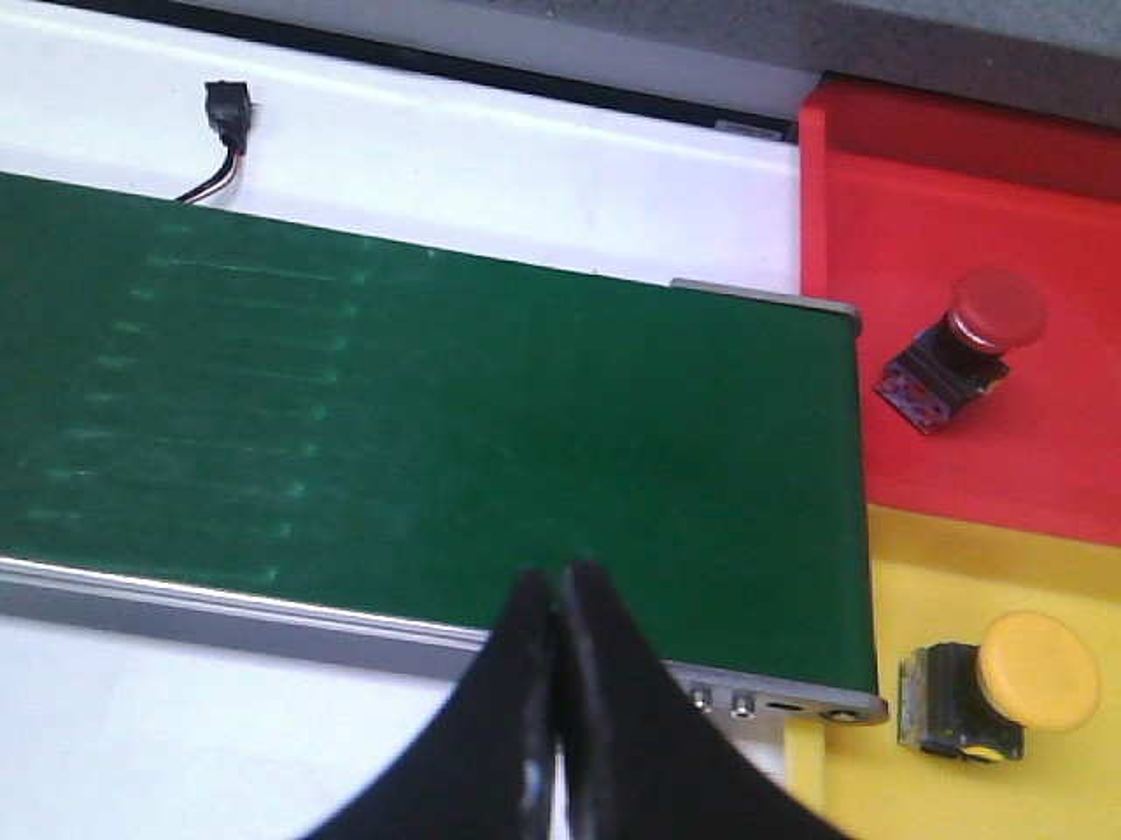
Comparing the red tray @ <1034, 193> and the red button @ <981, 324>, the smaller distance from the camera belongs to the red button.
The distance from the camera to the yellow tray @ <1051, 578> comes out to 365 mm.
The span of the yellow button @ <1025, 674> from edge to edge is 38 mm.
